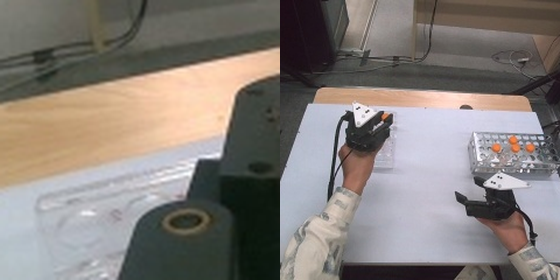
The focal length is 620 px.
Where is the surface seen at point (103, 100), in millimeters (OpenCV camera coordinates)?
(-22, -27, 430)

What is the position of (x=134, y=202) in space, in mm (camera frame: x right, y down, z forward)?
(-1, 32, 330)

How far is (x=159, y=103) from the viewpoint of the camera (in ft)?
1.382

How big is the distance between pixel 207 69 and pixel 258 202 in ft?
1.234

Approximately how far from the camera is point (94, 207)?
33.1cm

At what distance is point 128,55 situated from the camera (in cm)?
165.4

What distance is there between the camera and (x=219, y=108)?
16.11 inches

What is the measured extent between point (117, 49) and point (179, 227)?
1631 millimetres

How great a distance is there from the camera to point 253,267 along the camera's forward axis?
0.250 feet

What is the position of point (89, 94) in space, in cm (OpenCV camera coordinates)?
(-3.2, -3.1, 43.7)

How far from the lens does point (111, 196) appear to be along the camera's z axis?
1.098 feet

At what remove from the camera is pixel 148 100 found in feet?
1.392

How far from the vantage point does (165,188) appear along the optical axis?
0.333 m

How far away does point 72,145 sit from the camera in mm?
399
